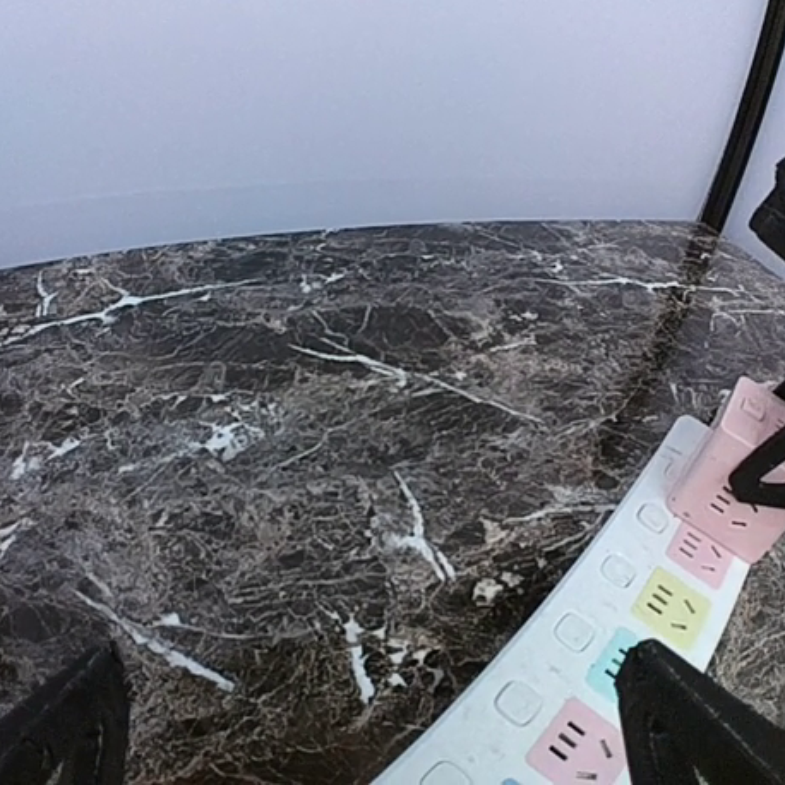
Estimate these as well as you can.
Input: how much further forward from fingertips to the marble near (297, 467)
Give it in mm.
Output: 199
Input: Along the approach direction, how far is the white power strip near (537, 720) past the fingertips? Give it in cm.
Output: 5.5
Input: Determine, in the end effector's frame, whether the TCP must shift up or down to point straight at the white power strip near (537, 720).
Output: down
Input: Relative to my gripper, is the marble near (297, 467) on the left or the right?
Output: left
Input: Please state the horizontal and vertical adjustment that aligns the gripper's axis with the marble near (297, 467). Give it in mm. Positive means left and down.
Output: [41, 82]
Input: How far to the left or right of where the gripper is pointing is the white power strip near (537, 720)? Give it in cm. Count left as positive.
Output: -5.9
